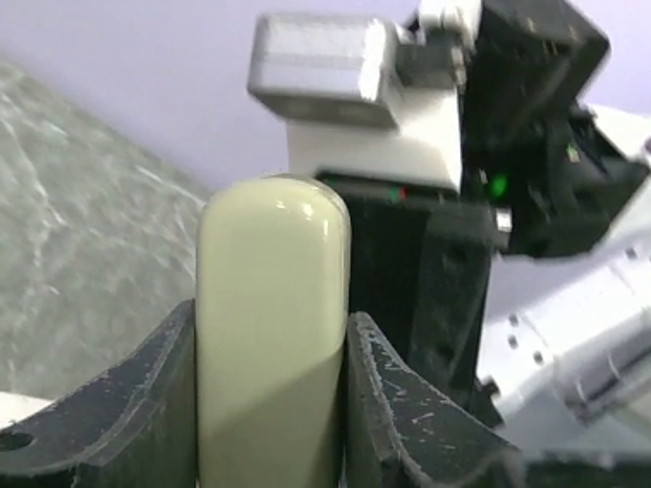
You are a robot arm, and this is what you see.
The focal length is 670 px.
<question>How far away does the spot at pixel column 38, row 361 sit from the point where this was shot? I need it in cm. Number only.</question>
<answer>51.0</answer>
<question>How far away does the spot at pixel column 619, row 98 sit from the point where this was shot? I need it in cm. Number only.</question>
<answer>67.1</answer>
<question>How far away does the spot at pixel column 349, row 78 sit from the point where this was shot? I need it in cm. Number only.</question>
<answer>18.6</answer>
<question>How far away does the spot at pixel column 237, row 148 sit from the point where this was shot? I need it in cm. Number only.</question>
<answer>79.6</answer>
